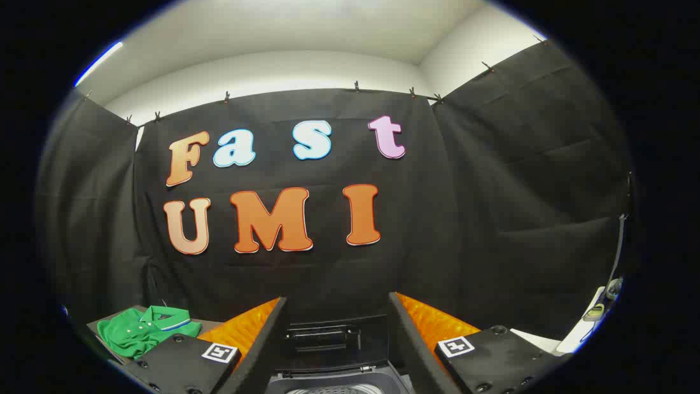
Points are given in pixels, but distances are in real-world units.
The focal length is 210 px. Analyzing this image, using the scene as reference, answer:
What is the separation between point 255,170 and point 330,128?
0.457 m

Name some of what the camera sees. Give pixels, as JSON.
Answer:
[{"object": "green polo shirt", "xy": [145, 329]}]

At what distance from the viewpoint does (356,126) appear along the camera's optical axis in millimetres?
1087

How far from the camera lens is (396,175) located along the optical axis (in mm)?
1040

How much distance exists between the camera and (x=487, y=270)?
807 millimetres

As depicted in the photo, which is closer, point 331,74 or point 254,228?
point 254,228

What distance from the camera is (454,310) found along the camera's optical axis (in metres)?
0.888

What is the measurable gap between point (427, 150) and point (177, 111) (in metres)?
1.716

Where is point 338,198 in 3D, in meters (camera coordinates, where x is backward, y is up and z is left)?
(-0.950, -0.006, 0.050)

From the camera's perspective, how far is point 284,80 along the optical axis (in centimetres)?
124.3

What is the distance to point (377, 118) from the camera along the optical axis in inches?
44.57

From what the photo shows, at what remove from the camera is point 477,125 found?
0.979m

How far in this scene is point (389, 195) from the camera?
100.0cm

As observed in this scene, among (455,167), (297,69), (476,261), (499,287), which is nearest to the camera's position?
(499,287)

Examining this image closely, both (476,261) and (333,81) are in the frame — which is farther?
(333,81)

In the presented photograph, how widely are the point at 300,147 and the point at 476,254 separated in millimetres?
1085

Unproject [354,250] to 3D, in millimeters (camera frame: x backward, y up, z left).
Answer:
(-902, -272, -20)

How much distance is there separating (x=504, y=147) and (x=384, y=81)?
1138 mm
